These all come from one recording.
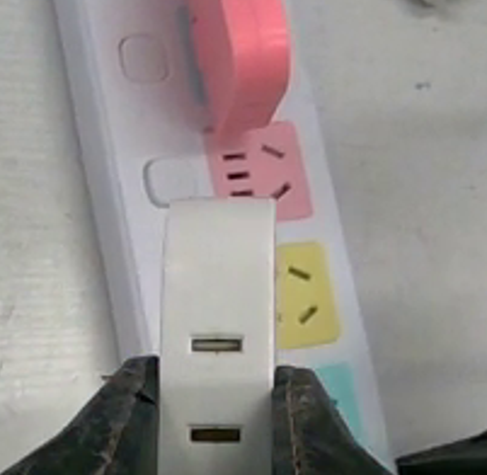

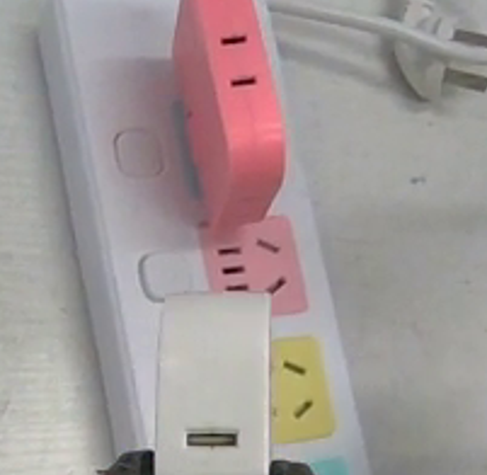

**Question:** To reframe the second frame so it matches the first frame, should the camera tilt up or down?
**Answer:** Down.

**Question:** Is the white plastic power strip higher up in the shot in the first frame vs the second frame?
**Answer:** Yes.

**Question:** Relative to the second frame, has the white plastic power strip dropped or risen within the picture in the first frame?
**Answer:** Risen.

